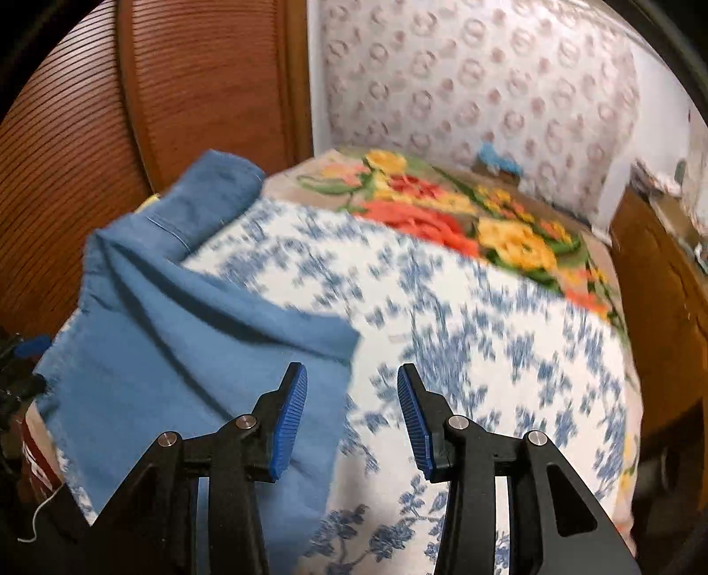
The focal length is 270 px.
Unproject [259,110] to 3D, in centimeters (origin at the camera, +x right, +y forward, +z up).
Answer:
(-38.5, 91.2, 80.8)

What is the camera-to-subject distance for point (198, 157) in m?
0.783

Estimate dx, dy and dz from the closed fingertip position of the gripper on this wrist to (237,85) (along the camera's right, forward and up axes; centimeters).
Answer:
(-44.0, 61.8, 87.3)

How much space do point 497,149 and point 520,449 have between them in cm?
179.4

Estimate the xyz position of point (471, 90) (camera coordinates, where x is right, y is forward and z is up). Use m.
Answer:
(0.705, 1.138, 1.241)

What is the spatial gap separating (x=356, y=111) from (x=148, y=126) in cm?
152.0

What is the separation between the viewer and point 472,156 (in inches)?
57.23

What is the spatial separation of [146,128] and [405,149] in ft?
5.237

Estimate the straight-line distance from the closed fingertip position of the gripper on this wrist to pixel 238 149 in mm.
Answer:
1131

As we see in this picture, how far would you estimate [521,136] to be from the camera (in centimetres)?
117.2

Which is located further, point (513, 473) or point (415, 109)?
point (415, 109)

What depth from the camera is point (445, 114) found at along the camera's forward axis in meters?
1.344

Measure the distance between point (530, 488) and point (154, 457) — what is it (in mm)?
103

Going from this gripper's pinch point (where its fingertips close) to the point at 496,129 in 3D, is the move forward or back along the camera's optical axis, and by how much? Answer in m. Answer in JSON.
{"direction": "forward", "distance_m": 1.109}

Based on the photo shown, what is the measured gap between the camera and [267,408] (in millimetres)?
83

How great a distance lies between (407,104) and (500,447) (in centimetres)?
192.6

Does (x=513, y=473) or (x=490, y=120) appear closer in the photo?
(x=513, y=473)

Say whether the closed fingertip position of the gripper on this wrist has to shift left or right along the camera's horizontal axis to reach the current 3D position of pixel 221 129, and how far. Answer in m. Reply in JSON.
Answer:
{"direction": "left", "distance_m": 0.491}

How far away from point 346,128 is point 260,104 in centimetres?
105.2

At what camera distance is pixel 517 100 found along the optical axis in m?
1.028

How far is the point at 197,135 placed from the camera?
729mm

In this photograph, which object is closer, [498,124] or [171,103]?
[171,103]

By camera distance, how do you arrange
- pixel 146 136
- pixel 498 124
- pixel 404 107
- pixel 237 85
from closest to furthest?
pixel 146 136 → pixel 237 85 → pixel 498 124 → pixel 404 107

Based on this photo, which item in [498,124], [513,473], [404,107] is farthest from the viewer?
[404,107]

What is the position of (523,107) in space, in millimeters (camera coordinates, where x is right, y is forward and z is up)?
(978, 1040, 1107)

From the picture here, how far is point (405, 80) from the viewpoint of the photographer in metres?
1.301

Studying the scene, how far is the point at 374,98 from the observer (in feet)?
4.924
